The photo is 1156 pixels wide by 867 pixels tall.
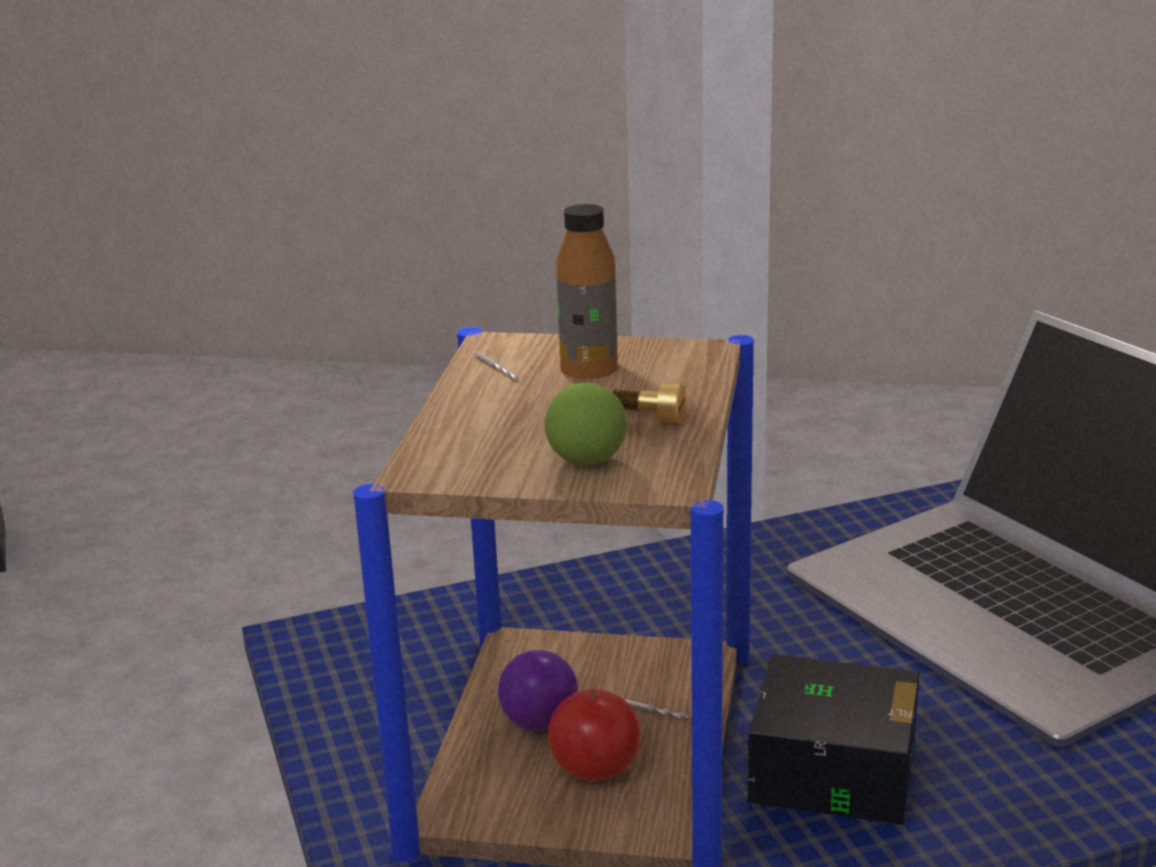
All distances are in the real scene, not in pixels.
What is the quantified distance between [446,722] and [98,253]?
314.4 centimetres

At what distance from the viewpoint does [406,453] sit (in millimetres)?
1096

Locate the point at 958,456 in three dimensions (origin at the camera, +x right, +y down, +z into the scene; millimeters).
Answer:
(862, 51, 3511)

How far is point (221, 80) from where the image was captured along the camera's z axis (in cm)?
387.8

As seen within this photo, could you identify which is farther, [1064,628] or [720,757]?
[1064,628]

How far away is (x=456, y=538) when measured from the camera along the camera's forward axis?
3.242m

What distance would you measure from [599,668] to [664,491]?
1.233ft

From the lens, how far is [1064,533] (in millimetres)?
1524

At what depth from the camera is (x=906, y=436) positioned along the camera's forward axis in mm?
3612

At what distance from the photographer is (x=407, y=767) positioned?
3.718 ft

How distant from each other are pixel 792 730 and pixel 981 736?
0.197 metres

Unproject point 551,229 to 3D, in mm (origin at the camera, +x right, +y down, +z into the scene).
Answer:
(-67, -512, 3888)

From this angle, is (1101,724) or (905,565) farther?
(905,565)

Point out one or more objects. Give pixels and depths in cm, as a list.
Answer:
- bottle [587,296]: 117.6 cm
- laptop [1031,545]: 154.1 cm

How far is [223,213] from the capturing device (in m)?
4.032

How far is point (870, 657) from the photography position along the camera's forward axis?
1.393 meters

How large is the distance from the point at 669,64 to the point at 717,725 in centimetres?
188.3

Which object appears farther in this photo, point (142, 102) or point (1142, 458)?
point (142, 102)
